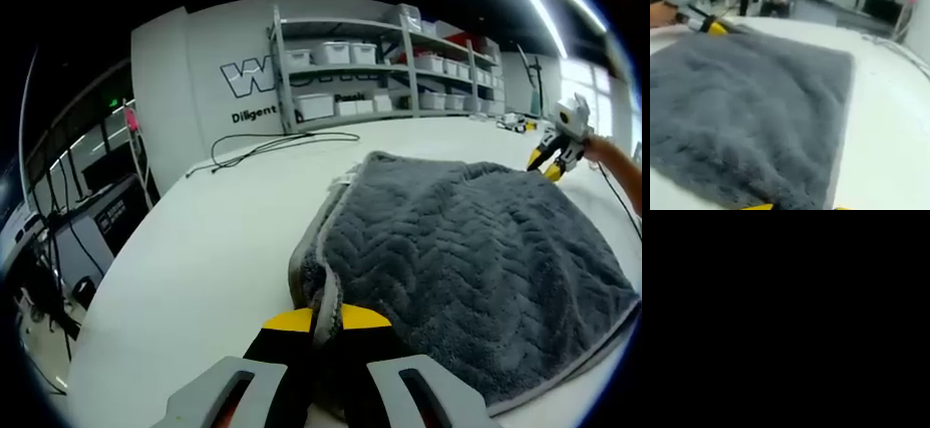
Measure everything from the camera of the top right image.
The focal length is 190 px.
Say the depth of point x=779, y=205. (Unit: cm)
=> Somewhere near 10.5cm.
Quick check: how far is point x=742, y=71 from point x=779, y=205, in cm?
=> Straight line: 16.7cm.
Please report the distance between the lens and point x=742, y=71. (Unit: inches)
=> About 9.0in.
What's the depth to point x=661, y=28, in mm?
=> I'd say 451mm.
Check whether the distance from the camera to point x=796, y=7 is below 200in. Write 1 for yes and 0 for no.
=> 1
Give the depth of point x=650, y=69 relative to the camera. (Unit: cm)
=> Roughly 20.3cm from the viewpoint.
